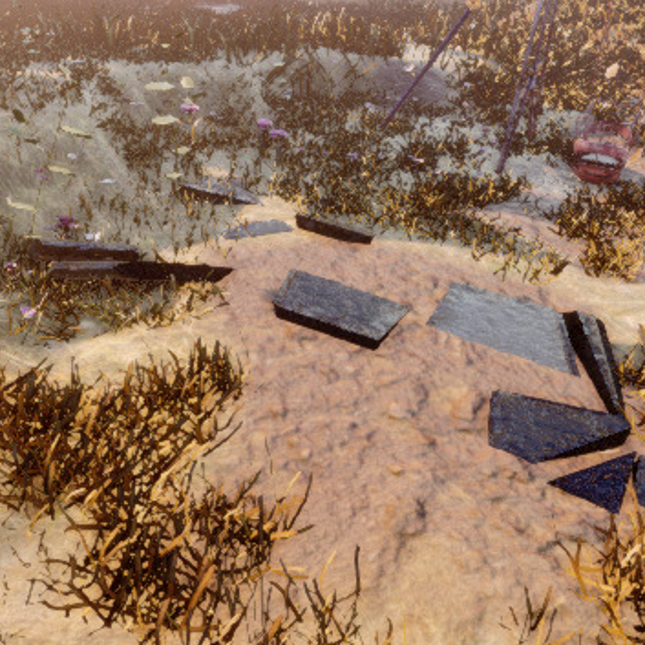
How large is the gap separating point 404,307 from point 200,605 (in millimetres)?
4228

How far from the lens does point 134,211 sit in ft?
30.1

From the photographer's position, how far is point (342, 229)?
8.52 meters

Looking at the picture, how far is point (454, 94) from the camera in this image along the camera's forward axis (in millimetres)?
17101

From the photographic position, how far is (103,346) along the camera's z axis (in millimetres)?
6132

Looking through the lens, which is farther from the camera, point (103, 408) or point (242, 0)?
point (242, 0)

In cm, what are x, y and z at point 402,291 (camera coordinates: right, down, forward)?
(104, -42, 738)

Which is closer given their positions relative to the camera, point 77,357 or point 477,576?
point 477,576

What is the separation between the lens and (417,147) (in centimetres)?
1263

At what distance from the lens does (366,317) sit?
6.68 meters

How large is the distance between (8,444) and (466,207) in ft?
23.6

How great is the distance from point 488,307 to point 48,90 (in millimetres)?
9488

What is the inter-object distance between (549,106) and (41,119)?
45.7 ft

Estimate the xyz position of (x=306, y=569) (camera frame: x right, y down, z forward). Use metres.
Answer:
(-0.09, 1.60, 3.92)

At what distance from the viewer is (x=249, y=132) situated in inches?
529

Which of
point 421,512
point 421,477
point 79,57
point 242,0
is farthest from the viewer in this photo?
point 242,0

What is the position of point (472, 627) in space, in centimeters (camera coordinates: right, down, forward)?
(87, 173, 339)

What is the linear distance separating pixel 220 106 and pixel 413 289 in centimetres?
885

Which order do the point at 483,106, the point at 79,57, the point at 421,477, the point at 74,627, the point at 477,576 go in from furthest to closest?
1. the point at 483,106
2. the point at 79,57
3. the point at 421,477
4. the point at 477,576
5. the point at 74,627

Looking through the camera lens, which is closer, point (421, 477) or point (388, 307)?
point (421, 477)

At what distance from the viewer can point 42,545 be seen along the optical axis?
12.0 feet

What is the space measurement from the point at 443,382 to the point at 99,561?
3486 millimetres

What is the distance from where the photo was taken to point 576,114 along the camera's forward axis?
16.0 metres
